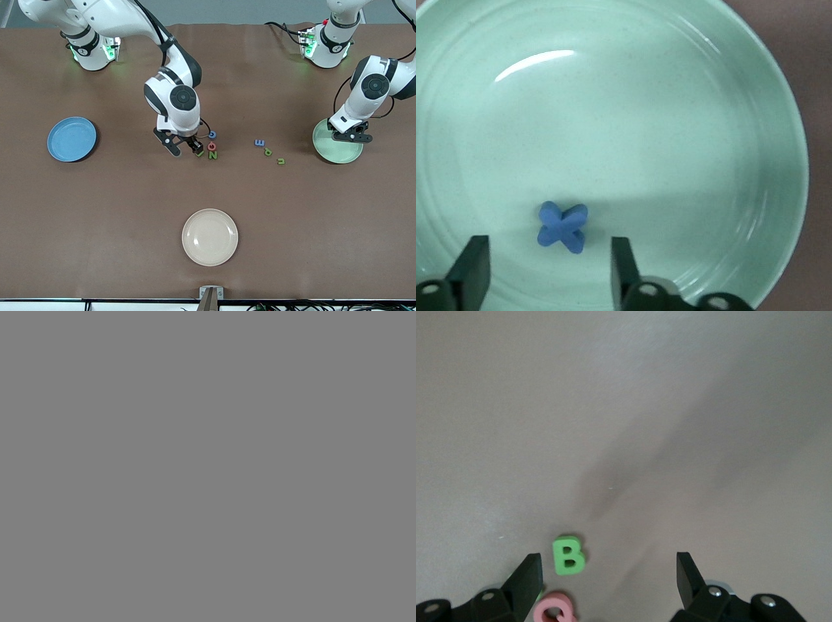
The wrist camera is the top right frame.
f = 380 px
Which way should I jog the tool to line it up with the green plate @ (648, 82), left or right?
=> Right, no doubt.
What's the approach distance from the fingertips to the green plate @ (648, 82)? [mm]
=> 16 millimeters ahead.
